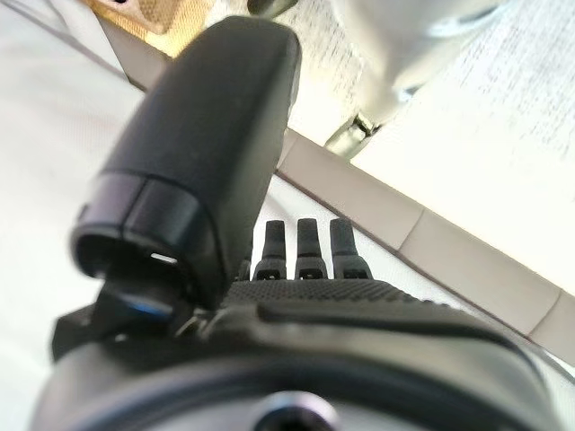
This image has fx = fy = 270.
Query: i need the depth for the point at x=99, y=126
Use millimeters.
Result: Roughly 419 mm from the viewpoint.
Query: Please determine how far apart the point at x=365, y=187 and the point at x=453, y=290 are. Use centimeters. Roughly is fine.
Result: About 20 cm, straight-line.
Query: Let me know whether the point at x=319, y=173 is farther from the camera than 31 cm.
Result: Yes
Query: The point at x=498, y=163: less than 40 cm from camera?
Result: No
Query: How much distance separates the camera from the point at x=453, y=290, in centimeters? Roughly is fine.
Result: It's roughly 41 cm from the lens.
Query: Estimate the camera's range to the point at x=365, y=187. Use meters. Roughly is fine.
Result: About 0.43 m from the camera.
